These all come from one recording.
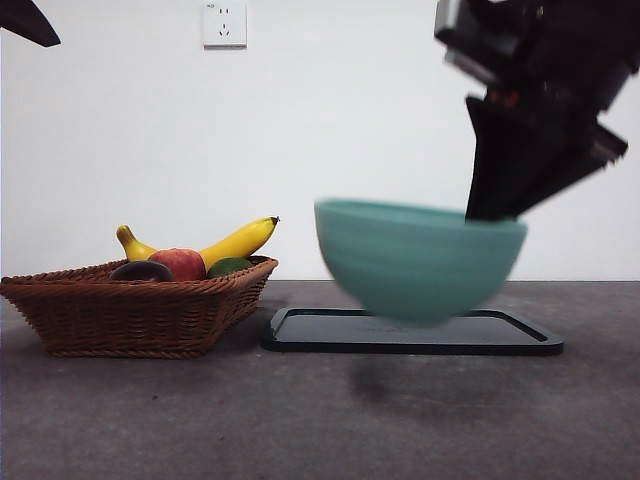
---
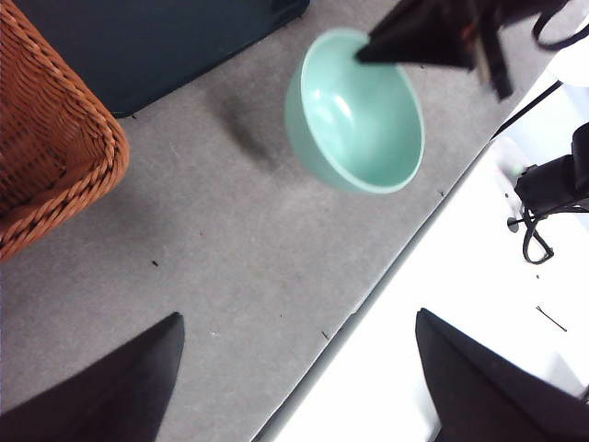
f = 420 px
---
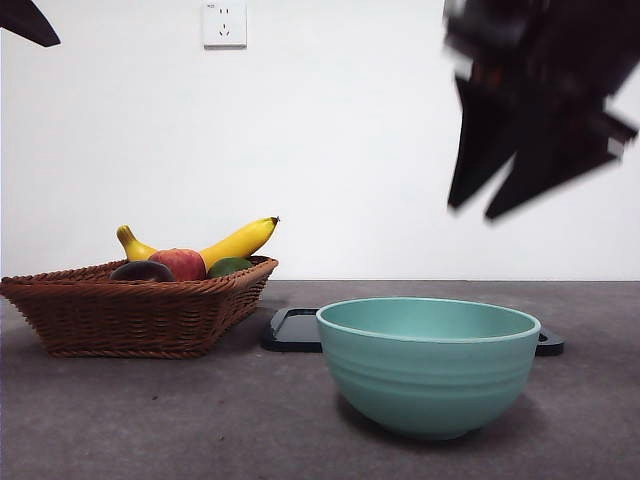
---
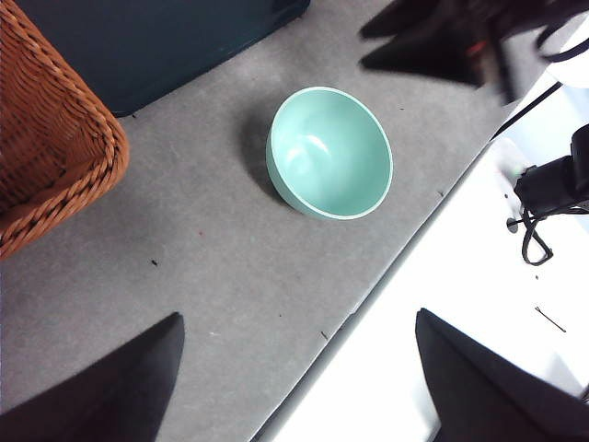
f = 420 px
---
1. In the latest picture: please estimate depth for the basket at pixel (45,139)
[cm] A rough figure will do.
Somewhere near 30 cm.
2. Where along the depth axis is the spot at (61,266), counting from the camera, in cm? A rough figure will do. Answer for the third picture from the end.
30 cm from the camera.
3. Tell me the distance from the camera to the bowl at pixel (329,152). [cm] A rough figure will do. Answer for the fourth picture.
Estimated at 41 cm.
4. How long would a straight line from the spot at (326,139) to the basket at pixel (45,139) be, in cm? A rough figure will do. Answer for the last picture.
About 24 cm apart.
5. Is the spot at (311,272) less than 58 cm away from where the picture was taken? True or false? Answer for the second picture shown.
true
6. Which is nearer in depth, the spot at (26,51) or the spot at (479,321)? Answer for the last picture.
The spot at (26,51) is closer.
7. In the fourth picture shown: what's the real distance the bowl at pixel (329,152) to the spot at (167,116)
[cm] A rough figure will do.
Straight line: 16 cm.
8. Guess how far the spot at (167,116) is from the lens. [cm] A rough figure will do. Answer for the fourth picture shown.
36 cm or so.
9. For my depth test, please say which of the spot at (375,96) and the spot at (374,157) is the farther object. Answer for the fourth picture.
Farther: the spot at (375,96)
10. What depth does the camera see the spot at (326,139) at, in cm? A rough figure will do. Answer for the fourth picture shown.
41 cm.
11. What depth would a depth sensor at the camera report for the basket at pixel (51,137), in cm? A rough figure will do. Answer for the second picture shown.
The camera is 30 cm from the basket at pixel (51,137).
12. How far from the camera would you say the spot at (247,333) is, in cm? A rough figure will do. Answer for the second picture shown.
Depth: 34 cm.
